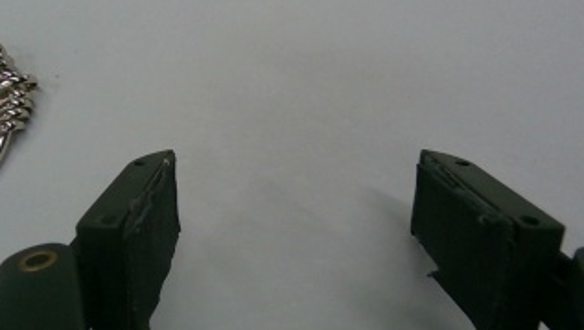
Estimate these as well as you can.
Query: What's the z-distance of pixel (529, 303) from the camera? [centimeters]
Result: 7.1cm
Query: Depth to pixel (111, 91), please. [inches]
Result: 5.7in
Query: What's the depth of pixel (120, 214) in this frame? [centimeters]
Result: 6.2cm
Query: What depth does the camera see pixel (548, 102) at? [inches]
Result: 5.3in
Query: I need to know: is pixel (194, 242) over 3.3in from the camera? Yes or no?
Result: yes
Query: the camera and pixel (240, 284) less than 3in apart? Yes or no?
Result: no
